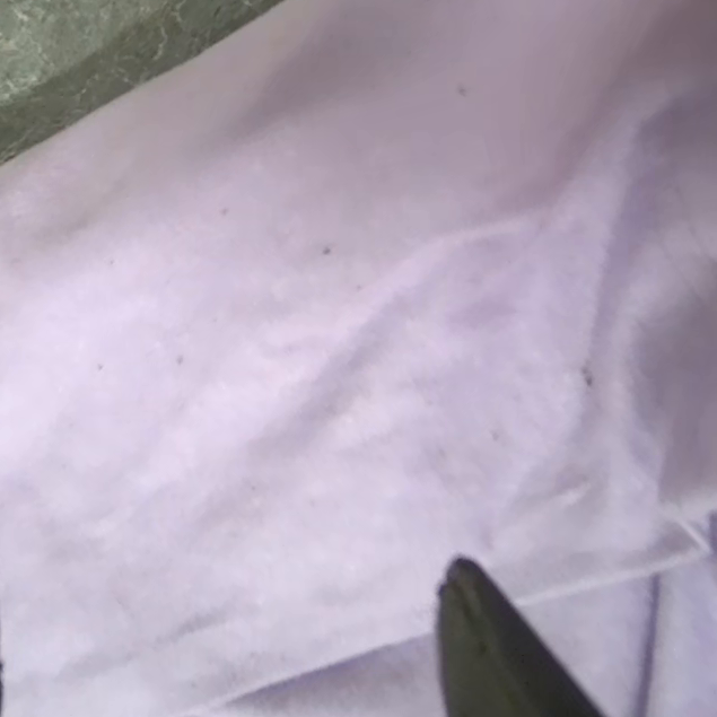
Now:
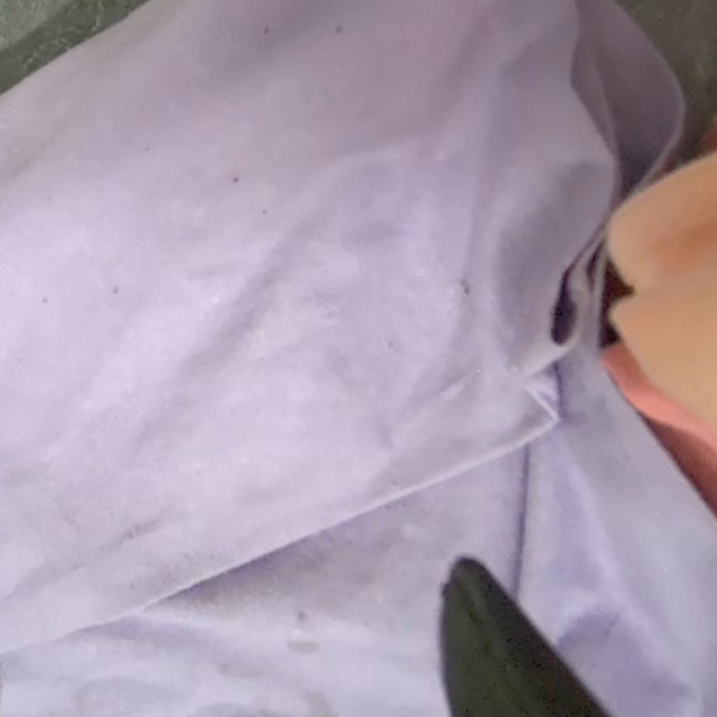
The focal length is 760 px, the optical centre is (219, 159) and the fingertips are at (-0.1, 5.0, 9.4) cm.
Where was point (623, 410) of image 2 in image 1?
out of view
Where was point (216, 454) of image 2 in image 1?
[290, 547]
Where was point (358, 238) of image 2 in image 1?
[465, 319]
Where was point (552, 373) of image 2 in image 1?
out of view
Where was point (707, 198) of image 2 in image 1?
out of view
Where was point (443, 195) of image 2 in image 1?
[563, 269]
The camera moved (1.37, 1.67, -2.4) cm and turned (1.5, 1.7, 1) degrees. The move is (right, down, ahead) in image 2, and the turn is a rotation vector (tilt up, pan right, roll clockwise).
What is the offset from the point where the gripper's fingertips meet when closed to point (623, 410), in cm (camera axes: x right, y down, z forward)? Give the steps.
Same point in image 1: out of view, so can't triangulate
Depth by eye ≈ 16.3 cm
Right of the camera ≈ 8.7 cm
Down from the camera ≈ 5.1 cm
From the fingertips = (right, down, depth) - fingertips = (8.7, 5.1, 16.3) - (-0.1, 5.0, 9.4) = (8.8, 0.1, 6.9) cm
Would the fingertips close on that exact spot? no
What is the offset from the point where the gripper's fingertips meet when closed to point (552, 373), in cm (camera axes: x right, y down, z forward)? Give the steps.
Same point in image 1: out of view, so can't triangulate
Depth by eye ≈ 17.7 cm
Right of the camera ≈ 7.8 cm
Down from the camera ≈ 4.7 cm
From the fingertips = (right, down, depth) - fingertips = (7.8, 4.7, 17.7) - (-0.1, 5.0, 9.4) = (7.9, -0.3, 8.3) cm
Would the fingertips close on that exact spot? no
